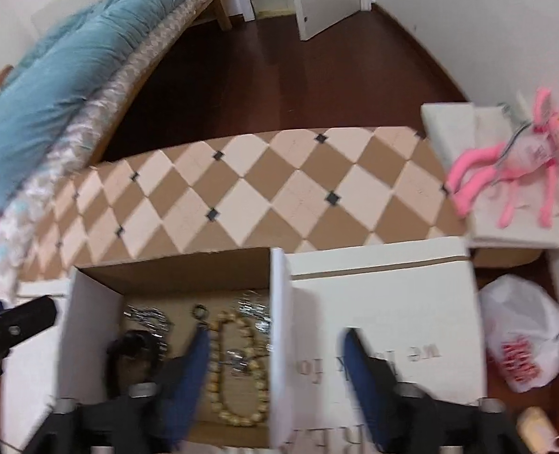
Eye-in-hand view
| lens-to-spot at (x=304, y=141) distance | 31.9 cm |
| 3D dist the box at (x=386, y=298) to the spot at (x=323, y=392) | 9.0 cm |
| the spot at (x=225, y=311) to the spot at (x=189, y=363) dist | 14.8 cm |
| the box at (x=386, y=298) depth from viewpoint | 21.7 cm |
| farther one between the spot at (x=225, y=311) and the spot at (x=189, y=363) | the spot at (x=225, y=311) |
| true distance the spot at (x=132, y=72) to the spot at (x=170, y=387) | 83.3 cm |
